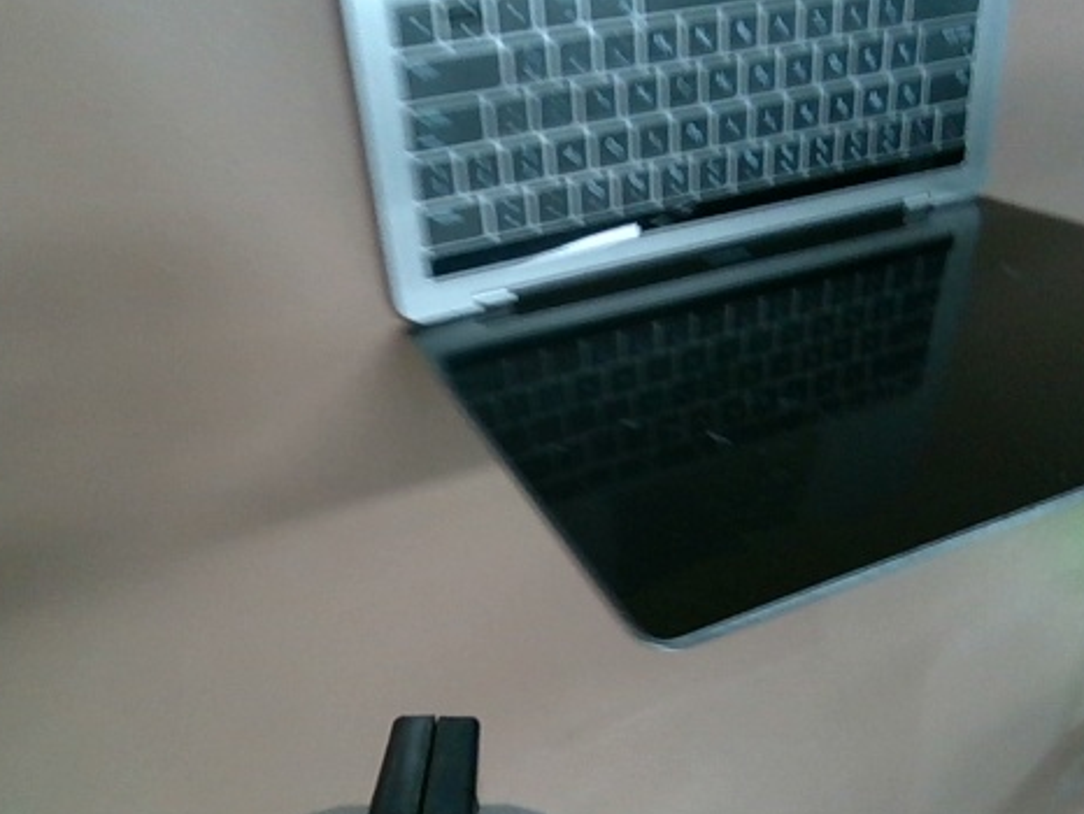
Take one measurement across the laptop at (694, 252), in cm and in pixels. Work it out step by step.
Physical size ≈ 25.0 cm
Edges: (382, 252), (971, 252)
Size in pixels = 971 - 382 = 589 px
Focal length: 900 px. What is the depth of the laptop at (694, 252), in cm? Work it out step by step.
Distance = focal length × physical size / size in pixels = 900 × 25.0 / 589 = 38.2 cm
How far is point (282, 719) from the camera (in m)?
0.431
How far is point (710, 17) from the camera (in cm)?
36.1
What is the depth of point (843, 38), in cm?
38.5
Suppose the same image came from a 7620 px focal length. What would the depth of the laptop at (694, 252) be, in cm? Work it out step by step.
Distance = focal length × physical size / size in pixels = 7620 × 25.0 / 589 = 323.4 cm
